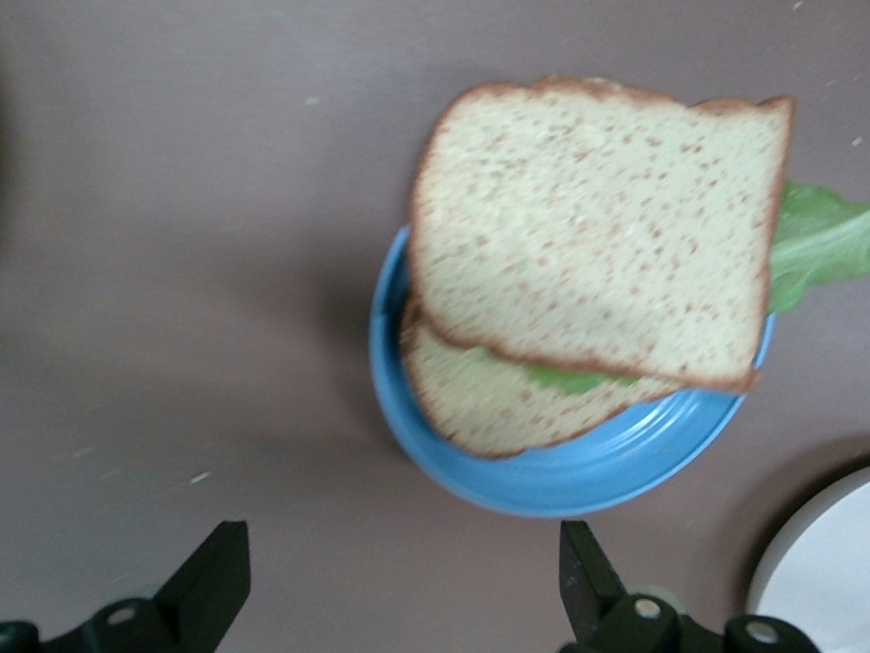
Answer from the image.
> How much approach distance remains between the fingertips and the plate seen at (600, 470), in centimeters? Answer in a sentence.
Looking down the gripper's axis, the fingertips are behind the plate seen at (600, 470) by 12.3 centimeters.
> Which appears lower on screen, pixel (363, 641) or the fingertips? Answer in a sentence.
Pixel (363, 641) is lower in the camera image.
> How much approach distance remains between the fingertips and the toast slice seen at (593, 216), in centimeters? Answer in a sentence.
Looking down the gripper's axis, the fingertips are behind the toast slice seen at (593, 216) by 5.9 centimeters.
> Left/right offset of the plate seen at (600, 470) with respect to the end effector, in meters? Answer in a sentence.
The horizontal offset in the image from the tool tip to the plate seen at (600, 470) is 0.098 meters to the right.
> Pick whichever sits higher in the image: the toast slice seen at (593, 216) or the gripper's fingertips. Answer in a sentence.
In the image, the toast slice seen at (593, 216) appears higher than the gripper's fingertips.
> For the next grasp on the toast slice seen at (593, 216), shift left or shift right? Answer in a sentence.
To reach the toast slice seen at (593, 216), the hand has to go right.
